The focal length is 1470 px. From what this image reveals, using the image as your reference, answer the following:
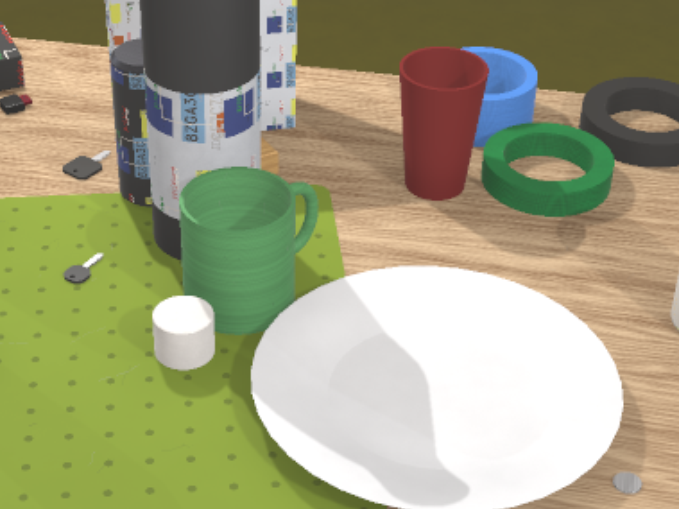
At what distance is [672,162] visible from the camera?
1289 millimetres

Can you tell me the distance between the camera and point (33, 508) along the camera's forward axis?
0.95 m

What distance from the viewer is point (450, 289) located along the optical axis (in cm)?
112.0

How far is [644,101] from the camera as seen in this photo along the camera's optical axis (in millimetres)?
1361

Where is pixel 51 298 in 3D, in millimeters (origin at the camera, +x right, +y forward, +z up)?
(-222, 1120, -34)

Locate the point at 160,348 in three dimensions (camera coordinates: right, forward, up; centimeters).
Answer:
(-12.9, 105.4, -6.8)

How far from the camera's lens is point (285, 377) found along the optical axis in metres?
1.04

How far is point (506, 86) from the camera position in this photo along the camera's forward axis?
1.36 meters

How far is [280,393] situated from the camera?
102.0cm

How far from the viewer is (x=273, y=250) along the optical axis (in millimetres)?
1057

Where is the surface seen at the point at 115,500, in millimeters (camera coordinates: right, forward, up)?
(-146, 953, -161)

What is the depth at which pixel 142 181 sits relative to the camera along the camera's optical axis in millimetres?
1202
